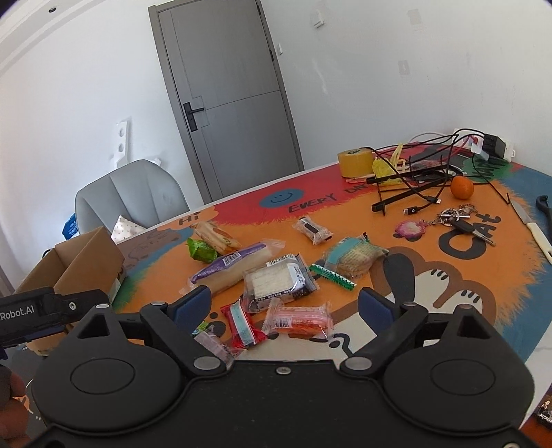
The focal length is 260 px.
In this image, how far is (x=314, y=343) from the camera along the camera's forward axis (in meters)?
0.211

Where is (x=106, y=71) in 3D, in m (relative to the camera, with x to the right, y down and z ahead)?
(-1.345, -1.187, 1.344)

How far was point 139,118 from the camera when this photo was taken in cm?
158.5

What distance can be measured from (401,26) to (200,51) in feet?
5.021

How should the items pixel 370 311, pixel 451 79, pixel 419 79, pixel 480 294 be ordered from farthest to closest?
pixel 419 79, pixel 451 79, pixel 480 294, pixel 370 311

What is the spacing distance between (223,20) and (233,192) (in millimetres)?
1431

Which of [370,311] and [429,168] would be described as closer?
[370,311]

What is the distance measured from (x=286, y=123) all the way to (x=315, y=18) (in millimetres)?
1000

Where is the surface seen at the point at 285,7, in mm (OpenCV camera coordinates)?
(10, -1399, 1199)

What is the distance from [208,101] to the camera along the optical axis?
5.607 feet

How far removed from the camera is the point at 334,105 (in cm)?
125.6

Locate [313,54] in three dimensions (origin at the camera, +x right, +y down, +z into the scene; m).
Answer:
(0.167, -0.965, 1.199)

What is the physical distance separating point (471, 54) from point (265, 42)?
169.4cm

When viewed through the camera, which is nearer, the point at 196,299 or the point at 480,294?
the point at 196,299

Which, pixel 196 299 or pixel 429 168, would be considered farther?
pixel 429 168

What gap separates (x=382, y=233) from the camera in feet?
1.091

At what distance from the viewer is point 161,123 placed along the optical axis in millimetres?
1661

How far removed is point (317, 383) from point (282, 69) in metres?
2.046

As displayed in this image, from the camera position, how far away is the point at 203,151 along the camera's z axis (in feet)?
6.048

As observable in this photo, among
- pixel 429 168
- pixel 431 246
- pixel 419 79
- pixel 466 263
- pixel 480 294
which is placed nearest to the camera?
pixel 480 294

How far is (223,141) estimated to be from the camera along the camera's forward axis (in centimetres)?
186.2

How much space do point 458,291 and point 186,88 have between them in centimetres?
199.1

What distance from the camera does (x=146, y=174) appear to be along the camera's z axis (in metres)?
0.951
